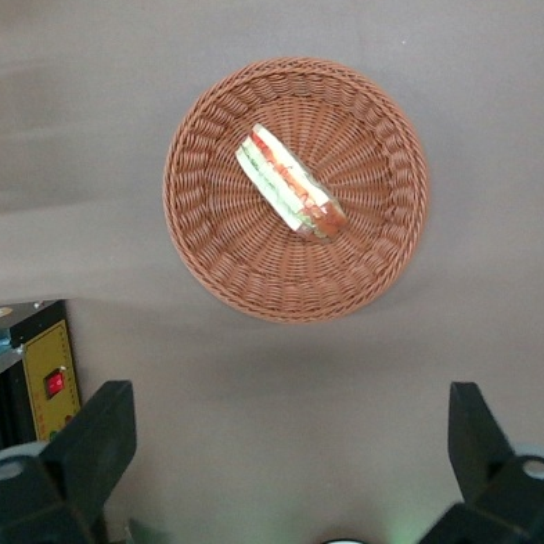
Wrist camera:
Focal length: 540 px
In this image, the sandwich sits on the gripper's left.
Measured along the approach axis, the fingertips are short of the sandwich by 39 cm.
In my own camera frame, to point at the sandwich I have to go up.
